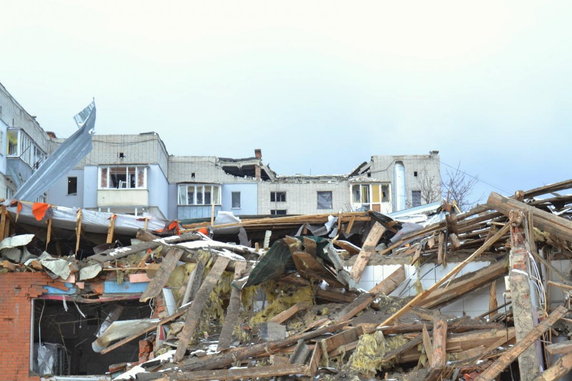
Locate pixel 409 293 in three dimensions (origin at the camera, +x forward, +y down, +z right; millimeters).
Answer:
(12750, 1970, 2352)

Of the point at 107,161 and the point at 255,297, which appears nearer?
the point at 255,297

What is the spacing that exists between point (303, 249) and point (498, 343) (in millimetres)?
3443

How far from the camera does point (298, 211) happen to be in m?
45.0

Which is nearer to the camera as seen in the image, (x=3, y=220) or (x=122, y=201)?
(x=3, y=220)

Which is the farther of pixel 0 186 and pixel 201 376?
pixel 0 186

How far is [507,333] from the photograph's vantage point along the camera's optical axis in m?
9.51

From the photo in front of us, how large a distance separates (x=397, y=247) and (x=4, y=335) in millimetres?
8067

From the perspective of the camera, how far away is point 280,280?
1234 cm

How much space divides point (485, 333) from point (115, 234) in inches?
332

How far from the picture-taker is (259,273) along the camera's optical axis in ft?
37.5

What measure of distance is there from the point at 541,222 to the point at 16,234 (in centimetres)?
1082

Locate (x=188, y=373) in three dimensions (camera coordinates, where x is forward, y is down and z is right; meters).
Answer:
(9.98, 2.74, -1.46)

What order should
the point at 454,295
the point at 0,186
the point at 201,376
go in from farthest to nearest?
the point at 0,186 → the point at 454,295 → the point at 201,376

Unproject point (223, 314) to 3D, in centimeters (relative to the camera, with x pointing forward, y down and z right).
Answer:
(1230, 229, -115)

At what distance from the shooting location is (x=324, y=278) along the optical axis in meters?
12.1

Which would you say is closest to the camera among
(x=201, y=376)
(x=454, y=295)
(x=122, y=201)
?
(x=201, y=376)

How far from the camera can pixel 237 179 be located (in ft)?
149

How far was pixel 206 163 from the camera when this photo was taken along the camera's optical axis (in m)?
45.4

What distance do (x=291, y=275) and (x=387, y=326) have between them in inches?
103

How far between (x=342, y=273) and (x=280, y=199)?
3400 centimetres

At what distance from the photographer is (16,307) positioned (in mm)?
13047

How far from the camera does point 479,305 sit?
12070 millimetres
